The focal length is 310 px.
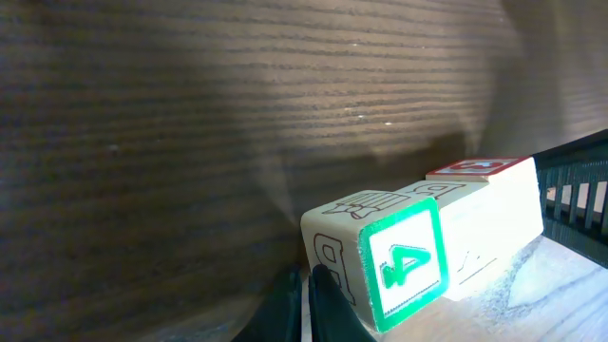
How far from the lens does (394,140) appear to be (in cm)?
12.0

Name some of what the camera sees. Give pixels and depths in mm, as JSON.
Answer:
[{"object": "green-faced block", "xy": [404, 269], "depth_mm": 79}]

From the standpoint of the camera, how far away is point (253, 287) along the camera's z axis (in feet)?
0.300

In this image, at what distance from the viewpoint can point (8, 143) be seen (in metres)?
0.065

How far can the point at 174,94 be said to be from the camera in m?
0.081

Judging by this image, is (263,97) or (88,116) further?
(263,97)

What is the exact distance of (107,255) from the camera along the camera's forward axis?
7.3 centimetres

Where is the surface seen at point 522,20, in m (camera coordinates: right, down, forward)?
(0.119, -0.083, 0.168)

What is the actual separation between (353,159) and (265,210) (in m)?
0.037

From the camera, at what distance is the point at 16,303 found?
0.214 ft

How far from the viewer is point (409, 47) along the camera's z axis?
0.408 ft

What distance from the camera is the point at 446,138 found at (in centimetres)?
13.6

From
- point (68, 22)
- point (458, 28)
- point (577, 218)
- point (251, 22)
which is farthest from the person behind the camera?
point (458, 28)

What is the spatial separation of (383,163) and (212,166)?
2.50 inches

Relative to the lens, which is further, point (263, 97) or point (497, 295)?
point (497, 295)

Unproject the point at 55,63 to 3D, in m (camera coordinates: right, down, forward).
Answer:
(-0.056, -0.024, 0.069)

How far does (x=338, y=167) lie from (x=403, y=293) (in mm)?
45
